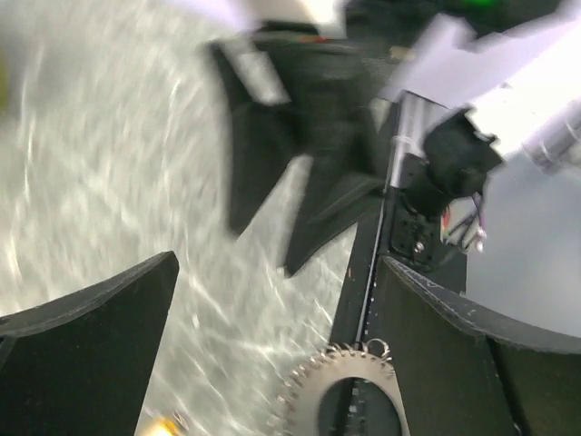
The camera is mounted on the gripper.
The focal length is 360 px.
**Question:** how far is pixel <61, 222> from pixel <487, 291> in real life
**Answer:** ~51.7 centimeters

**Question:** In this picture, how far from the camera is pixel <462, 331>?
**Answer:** ~7.5 centimeters

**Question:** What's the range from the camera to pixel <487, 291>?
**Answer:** ~46.6 centimeters

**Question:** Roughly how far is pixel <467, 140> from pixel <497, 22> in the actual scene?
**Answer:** ~20.4 centimeters

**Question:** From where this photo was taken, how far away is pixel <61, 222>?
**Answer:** ~36.7 centimeters

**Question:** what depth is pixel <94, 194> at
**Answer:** ~39.5 centimeters

